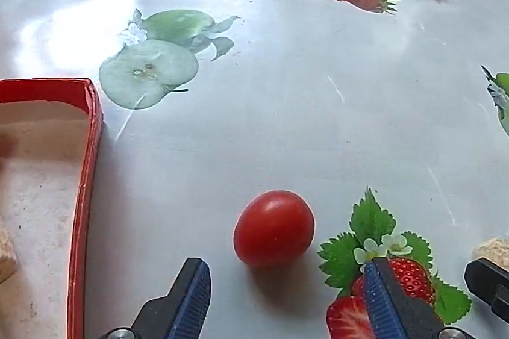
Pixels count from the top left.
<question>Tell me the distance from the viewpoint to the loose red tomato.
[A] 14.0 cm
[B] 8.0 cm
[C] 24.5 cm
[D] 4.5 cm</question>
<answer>A</answer>
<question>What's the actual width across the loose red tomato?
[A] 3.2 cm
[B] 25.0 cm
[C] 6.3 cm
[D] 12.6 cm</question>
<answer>A</answer>
